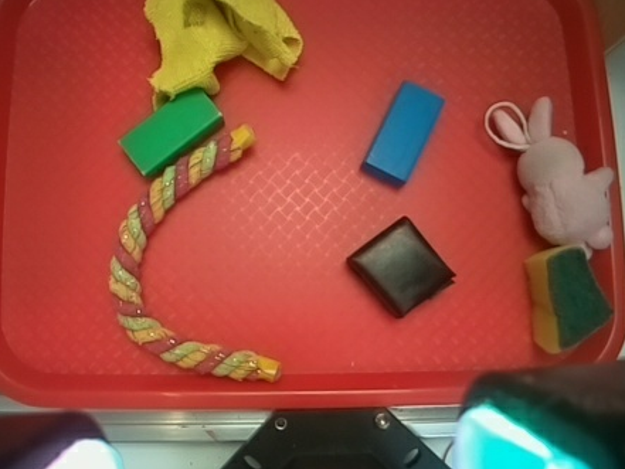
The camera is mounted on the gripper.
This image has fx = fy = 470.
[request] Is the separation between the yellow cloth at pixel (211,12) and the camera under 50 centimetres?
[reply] Yes
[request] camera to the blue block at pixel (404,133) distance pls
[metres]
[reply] Approx. 0.292 metres
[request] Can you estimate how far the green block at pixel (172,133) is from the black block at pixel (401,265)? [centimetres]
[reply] Approx. 15.7 centimetres
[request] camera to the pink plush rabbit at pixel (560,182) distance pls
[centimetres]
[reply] Approx. 27.9 centimetres
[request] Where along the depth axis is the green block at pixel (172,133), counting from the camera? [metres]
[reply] Approx. 0.281 metres
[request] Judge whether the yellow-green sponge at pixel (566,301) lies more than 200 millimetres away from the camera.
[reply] Yes
